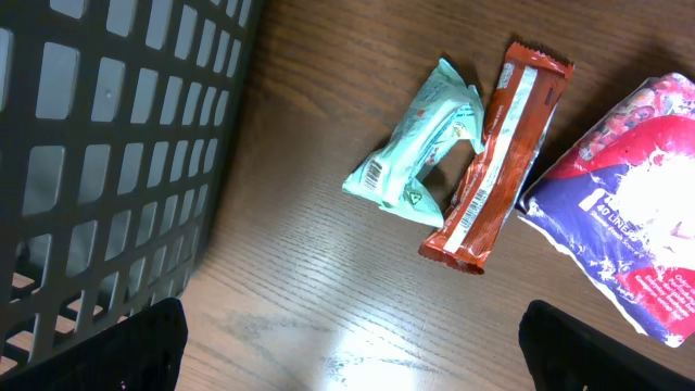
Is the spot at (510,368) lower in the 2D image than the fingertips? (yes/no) yes
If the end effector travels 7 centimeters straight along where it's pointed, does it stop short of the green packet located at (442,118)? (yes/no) yes
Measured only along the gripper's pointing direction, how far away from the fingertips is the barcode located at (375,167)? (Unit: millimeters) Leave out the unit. 172
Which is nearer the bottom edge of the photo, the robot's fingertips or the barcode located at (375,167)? the robot's fingertips
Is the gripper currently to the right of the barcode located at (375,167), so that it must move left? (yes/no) no
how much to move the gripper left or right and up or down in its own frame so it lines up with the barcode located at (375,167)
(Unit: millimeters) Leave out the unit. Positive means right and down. (+18, +24)
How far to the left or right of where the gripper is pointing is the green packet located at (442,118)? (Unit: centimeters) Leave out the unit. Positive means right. +6.3
